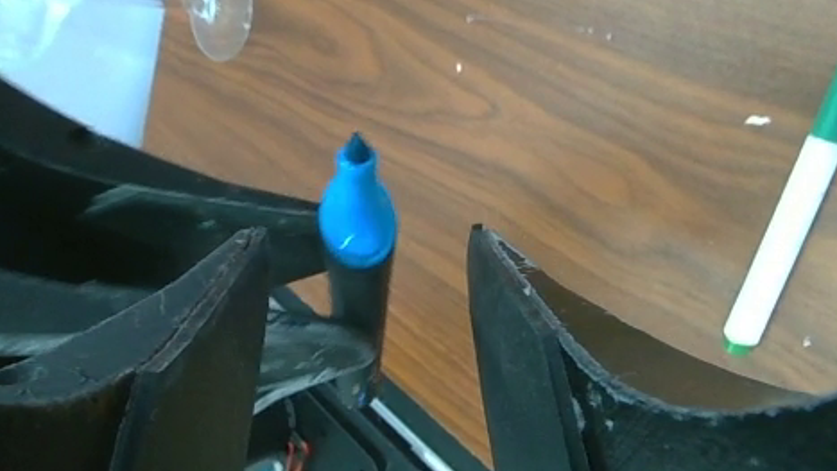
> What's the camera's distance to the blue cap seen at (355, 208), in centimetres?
14.7cm
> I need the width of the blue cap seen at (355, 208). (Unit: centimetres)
1.5cm
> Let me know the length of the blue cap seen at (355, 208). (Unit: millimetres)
24mm
